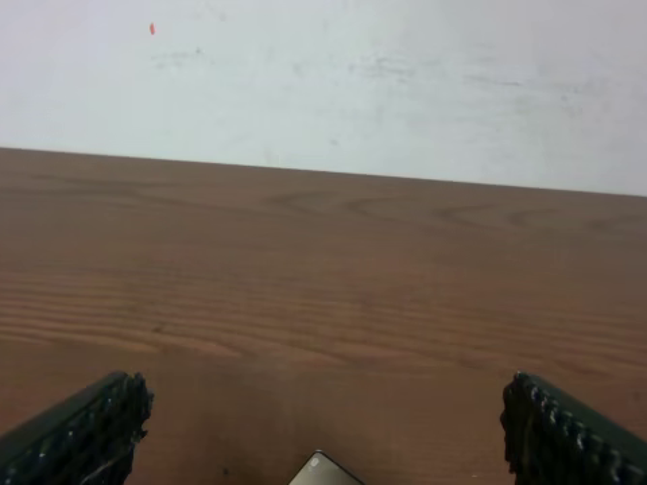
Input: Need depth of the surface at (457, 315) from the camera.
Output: 14.8 in
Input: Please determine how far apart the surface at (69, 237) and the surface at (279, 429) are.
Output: 11.8 in
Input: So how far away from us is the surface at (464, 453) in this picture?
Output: 10.4 in
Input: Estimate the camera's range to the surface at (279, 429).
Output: 10.6 in
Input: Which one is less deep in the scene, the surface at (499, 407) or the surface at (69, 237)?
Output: the surface at (499, 407)
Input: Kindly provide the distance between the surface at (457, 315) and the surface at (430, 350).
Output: 2.2 in
